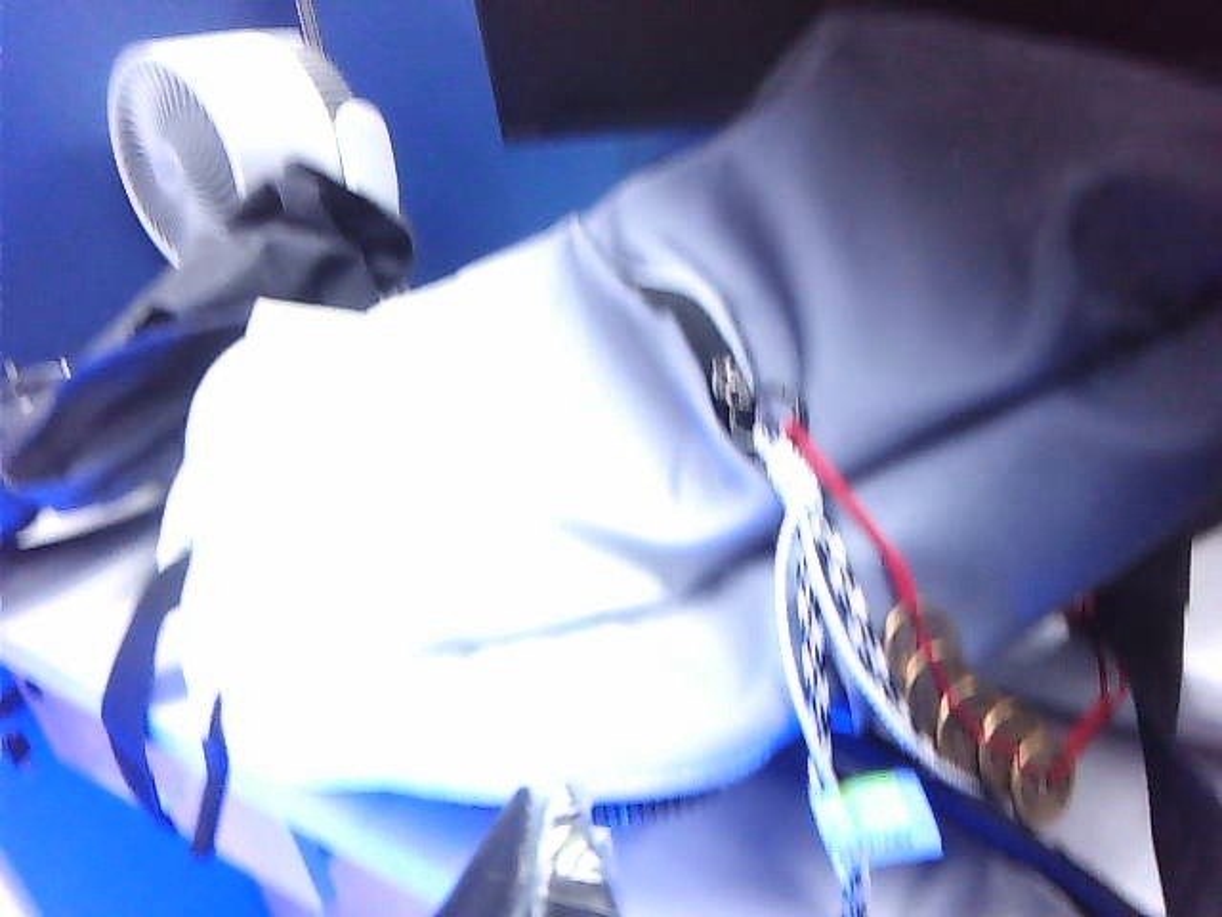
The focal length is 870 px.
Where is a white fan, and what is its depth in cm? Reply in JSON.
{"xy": [214, 109], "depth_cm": 68.6}
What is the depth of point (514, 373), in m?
0.34
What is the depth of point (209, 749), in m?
0.28
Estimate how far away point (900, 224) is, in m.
0.29
